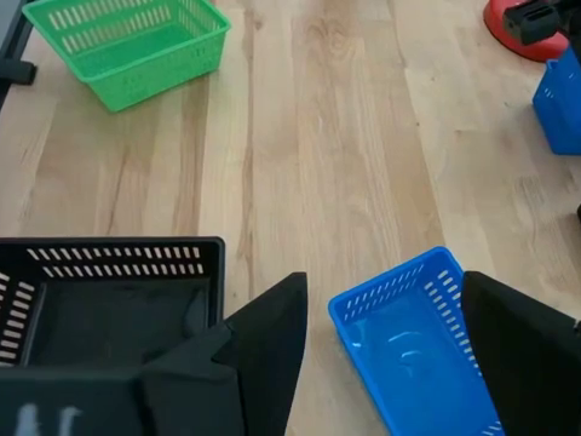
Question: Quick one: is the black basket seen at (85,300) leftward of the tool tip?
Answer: yes

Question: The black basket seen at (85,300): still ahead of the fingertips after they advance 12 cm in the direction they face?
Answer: yes

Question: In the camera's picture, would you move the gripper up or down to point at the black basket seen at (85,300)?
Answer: down

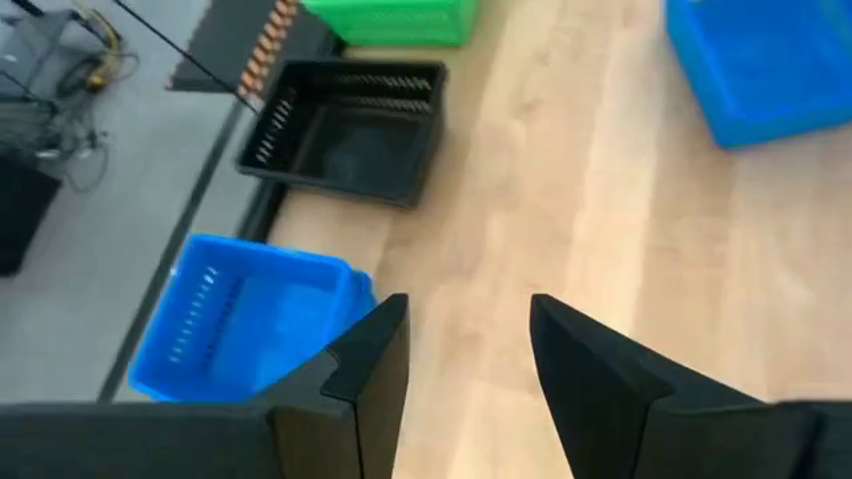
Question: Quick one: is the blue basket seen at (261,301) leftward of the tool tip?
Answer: yes

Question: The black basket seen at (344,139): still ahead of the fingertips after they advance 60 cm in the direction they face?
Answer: no

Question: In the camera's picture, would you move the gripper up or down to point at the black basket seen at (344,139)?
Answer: up

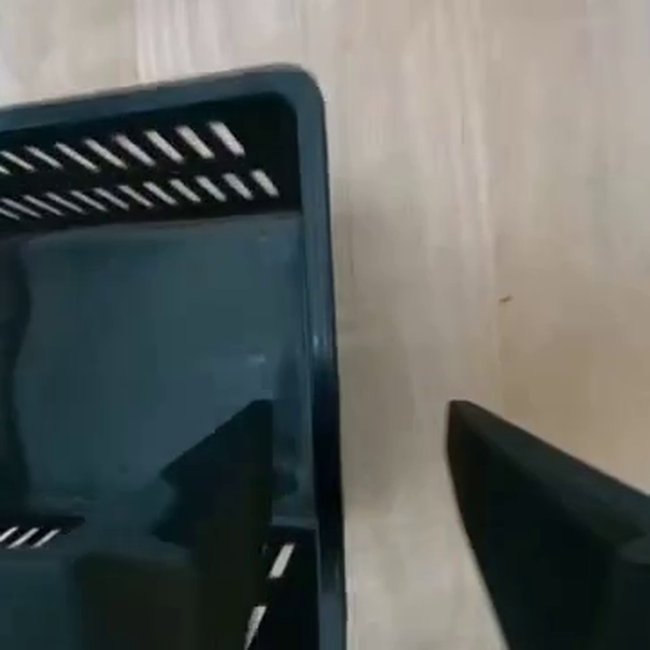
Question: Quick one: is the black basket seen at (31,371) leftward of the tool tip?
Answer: yes

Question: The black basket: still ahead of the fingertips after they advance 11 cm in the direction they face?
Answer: no

